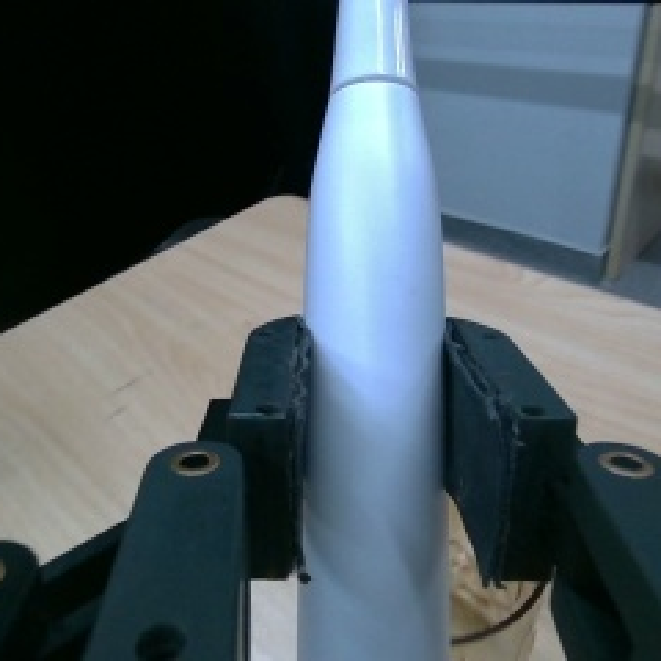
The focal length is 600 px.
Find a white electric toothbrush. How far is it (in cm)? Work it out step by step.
Position in the image: (373, 342)
Opposite edges: (309, 330), (444, 330)
Apparent size = 444 - 309 = 135 px
Actual size ≈ 2.2 cm
Depth = focal length * actual size / apparent size = 600 * 2.2 / 135 = 9.8 cm
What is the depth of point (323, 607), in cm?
9.4
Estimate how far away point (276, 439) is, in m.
0.075
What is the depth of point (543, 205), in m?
1.427
